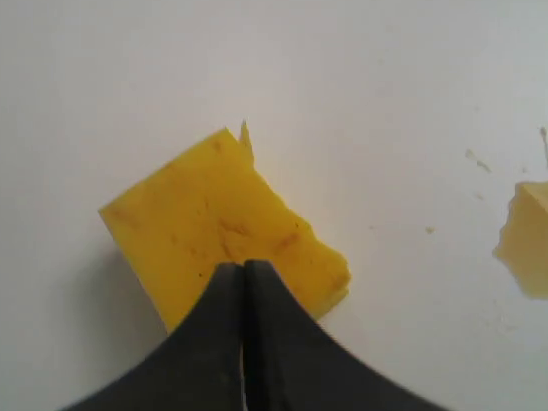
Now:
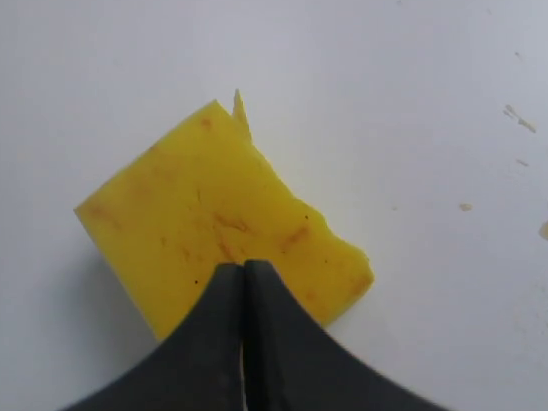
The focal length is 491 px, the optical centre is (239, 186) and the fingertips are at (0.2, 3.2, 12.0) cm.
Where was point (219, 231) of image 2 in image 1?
[222, 234]
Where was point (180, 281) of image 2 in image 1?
[187, 274]
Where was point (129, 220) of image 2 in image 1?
[145, 221]
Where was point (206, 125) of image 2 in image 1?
[216, 147]
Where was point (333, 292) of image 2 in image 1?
[317, 287]
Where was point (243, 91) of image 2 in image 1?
[249, 121]
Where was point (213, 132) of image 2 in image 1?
[222, 153]
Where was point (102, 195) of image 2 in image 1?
[123, 200]
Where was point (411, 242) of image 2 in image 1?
[385, 257]
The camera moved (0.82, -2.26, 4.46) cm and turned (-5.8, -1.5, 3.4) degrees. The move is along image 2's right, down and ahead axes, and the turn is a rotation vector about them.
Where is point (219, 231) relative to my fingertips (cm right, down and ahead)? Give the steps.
In image 1: (222, 234)
Lens distortion: small
Corrected for the turn = (222, 234) rotated by (5.8, 1.5, -3.4) degrees = (236, 185)
Shift in y = 185 - 231 = -46 px
Pixels from centre = 185 - 186 = -1 px
Depth = (focal length * move down - pixels from centre * move ahead) / shift = (491 * (-2.26) - (-1) * 4.46) / (-46) = (-1109.66 - (-4.46)) / (-46) = -1105.2 / (-46) = 24.0 cm
Right of the camera = (x - centre x) * depth / focal length = (219 - 239) * 24.0 / 491 = -1.0 cm
Down from the camera = (y - centre y) * depth / focal length = (231 - 186) * 24.0 / 491 = 2.2 cm
From the fingertips = (right, down, depth) - fingertips = (-1.0, 2.2, 24.0) - (0.2, 3.2, 12.0) = (-1.2, -1.0, 12.0) cm
Between the fingers? no
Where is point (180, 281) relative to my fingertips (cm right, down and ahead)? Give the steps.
In image 1: (187, 274)
Lens distortion: small
Corrected for the turn = (187, 274) rotated by (5.8, 1.5, -3.4) degrees = (204, 226)
Shift in y = 226 - 281 = -55 px
Pixels from centre = 226 - 186 = 40 px
Depth = (focal length * move down - pixels from centre * move ahead) / shift = (491 * (-2.26) - 40 * 4.46) / (-55) = (-1109.66 - 178.4) / (-55) = -1288.06 / (-55) = 23.4 cm
Right of the camera = (x - centre x) * depth / focal length = (180 - 239) * 23.4 / 491 = -2.8 cm
Down from the camera = (y - centre y) * depth / focal length = (281 - 186) * 23.4 / 491 = 4.5 cm
From the fingertips = (right, down, depth) - fingertips = (-2.8, 4.5, 23.4) - (0.2, 3.2, 12.0) = (-3.0, 1.3, 11.4) cm
Between the fingers? no
